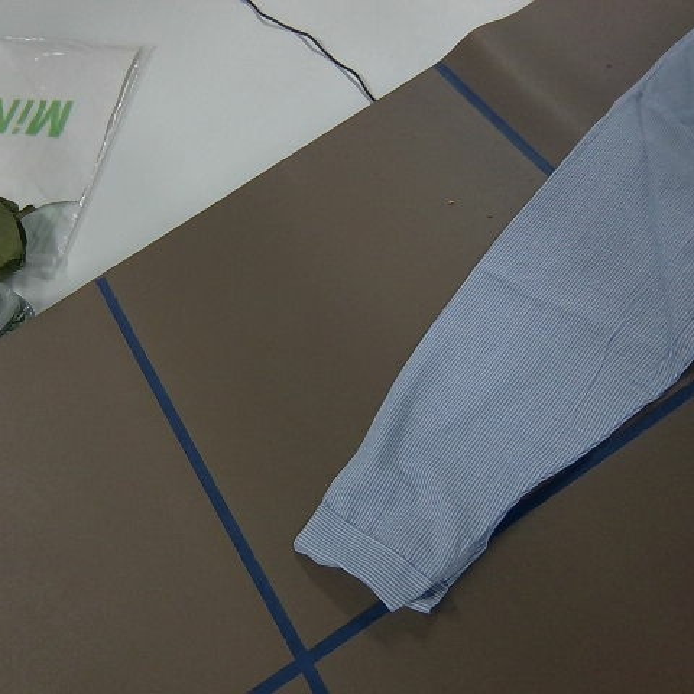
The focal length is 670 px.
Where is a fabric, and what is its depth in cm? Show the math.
Position in the image: (662, 230)
Endpoints: (508, 230), (663, 390)
Size in the image = √((663 - 508)² + (390 - 230)²) = 223 px
Physical size ≈ 18.5 cm
Depth = focal length · physical size / size in the image = 670 · 18.5 / 223 = 55.6 cm
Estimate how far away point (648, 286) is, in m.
0.551
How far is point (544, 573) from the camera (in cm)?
48.2
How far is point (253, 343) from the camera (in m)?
0.596
